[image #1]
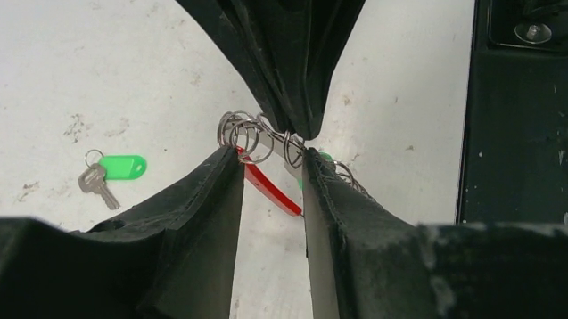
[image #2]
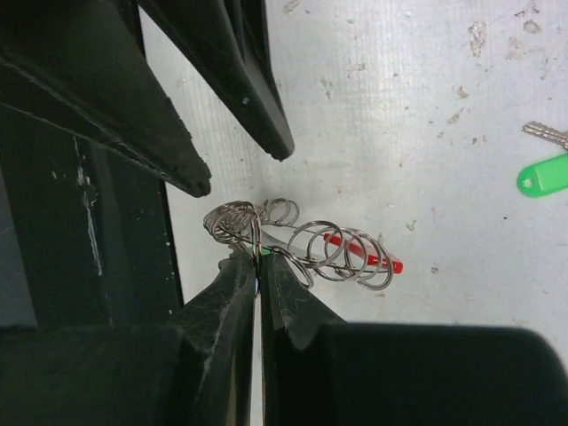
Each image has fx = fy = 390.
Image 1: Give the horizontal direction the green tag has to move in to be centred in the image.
right
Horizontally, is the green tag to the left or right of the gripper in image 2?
right
